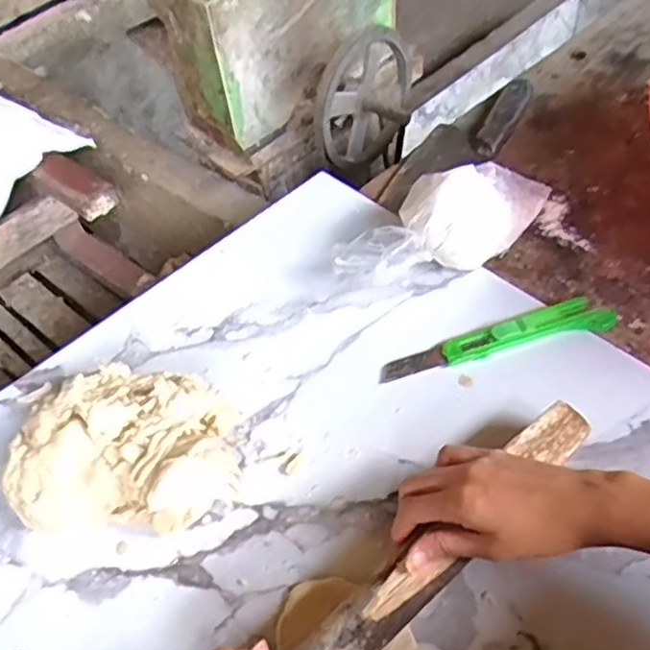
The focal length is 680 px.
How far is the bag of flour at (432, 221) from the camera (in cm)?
59.2
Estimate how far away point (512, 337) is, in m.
0.54
